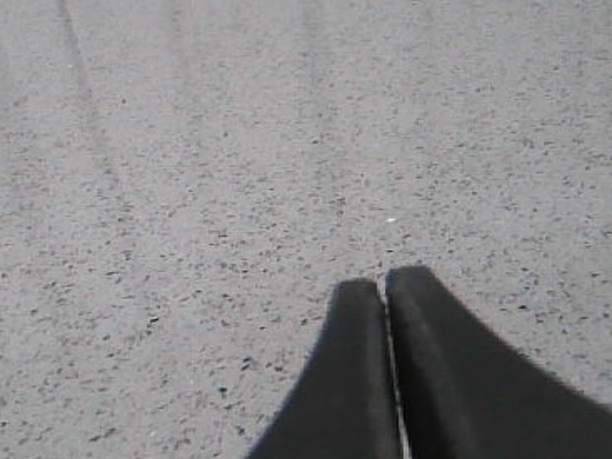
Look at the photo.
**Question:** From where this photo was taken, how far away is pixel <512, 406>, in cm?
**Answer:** It's about 7.7 centimeters away.

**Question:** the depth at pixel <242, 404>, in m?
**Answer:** The camera is 0.243 meters from pixel <242, 404>.

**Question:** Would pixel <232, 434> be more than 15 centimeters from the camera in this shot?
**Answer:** yes

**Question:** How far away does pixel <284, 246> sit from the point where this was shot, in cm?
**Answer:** Looks like 30.6 centimeters.

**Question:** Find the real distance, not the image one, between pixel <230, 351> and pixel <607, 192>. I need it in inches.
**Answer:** approx 6.1 inches

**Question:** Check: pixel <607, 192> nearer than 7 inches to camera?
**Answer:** no

